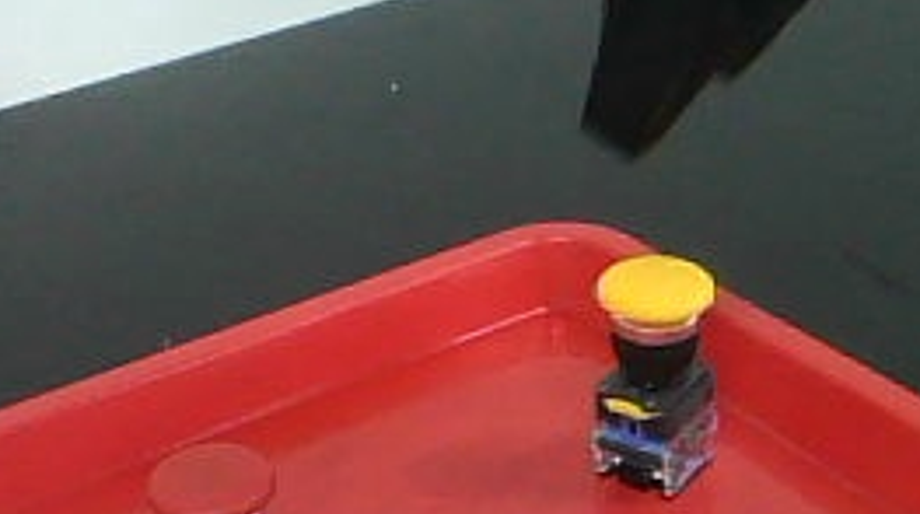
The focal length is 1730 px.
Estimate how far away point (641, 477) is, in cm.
60.3
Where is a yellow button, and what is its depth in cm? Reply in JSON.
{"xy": [655, 291], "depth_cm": 58.0}
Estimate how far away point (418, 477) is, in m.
0.629
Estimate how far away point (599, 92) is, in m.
0.525
